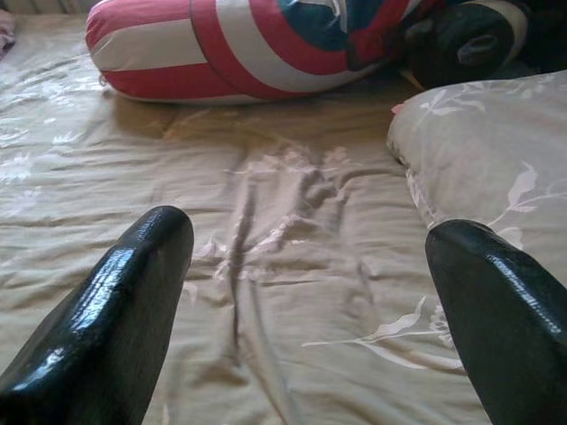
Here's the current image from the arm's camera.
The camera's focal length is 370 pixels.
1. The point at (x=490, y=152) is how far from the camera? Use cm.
41.6 cm
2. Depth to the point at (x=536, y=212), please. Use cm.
34.0 cm
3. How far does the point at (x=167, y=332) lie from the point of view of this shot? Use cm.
8.6 cm
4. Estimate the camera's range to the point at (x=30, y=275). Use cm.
44.3 cm
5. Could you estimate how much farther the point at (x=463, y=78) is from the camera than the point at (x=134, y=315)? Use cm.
52.7 cm
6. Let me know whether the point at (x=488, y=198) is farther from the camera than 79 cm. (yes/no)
No
